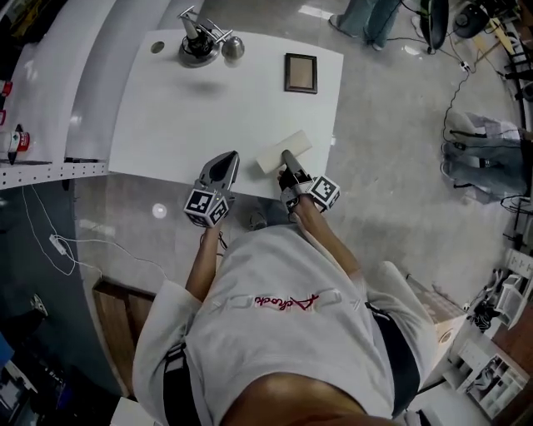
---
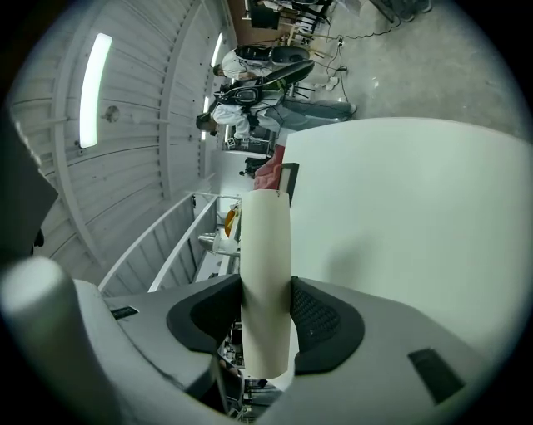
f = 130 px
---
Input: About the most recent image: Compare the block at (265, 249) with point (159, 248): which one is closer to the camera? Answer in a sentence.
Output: Weighing the block at (265, 249) against point (159, 248) for camera distance, the nearer is the block at (265, 249).
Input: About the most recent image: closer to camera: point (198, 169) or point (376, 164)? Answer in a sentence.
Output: Of point (198, 169) and point (376, 164), the one in front from the camera's view is point (376, 164).
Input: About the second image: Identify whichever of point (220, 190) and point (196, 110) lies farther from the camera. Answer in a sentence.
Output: Of point (220, 190) and point (196, 110), the camera is farther from point (220, 190).
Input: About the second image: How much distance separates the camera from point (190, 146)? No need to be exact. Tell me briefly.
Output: The depth of point (190, 146) is 10 feet.
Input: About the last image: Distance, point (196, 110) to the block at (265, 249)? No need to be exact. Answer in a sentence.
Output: Going straight from point (196, 110) to the block at (265, 249) covers 14 feet.
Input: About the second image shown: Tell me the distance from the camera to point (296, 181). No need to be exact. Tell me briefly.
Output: The range from the camera to point (296, 181) is 1 foot.
